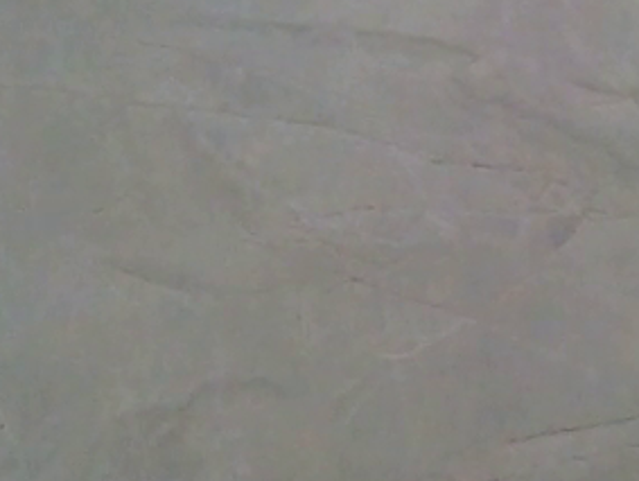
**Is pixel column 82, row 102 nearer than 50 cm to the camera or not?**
yes

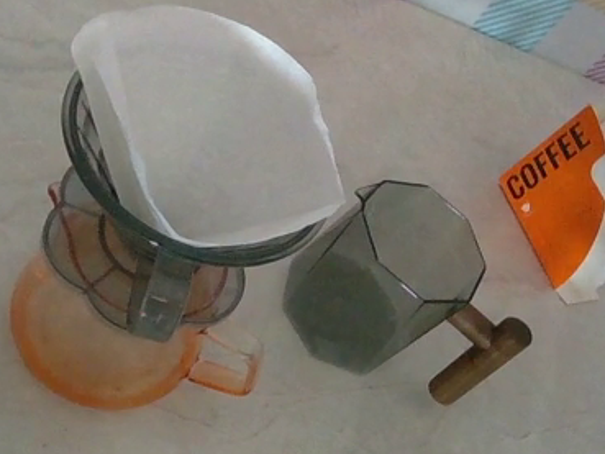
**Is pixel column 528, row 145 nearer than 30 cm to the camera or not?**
no

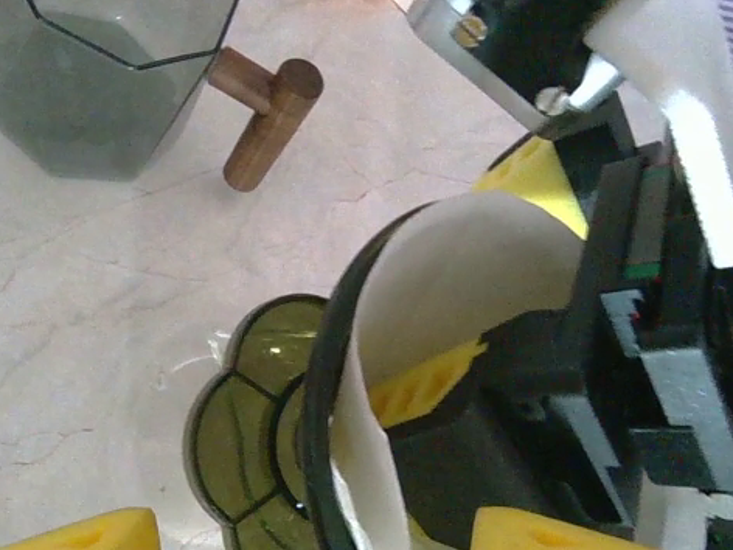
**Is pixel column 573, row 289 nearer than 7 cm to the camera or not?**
no

